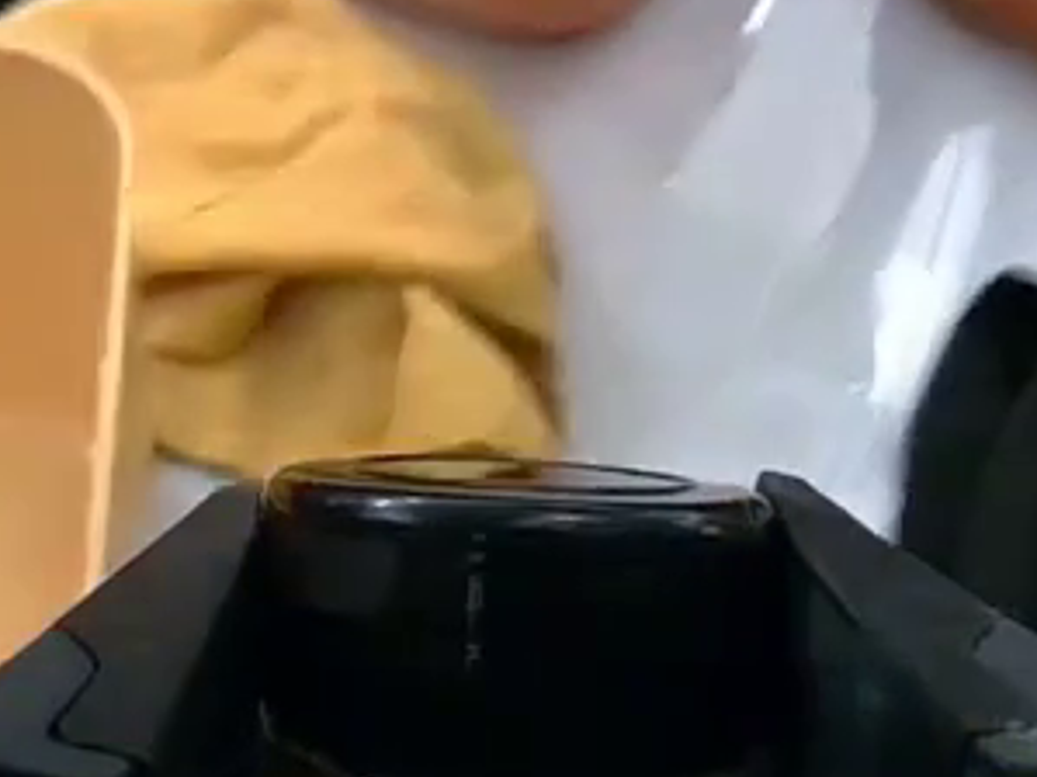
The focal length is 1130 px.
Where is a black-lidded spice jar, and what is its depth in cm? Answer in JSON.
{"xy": [525, 674], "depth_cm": 7.7}
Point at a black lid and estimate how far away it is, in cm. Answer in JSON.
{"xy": [525, 605], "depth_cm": 7.7}
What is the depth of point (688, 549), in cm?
8.0
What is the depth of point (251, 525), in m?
0.10
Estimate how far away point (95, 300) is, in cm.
29.5
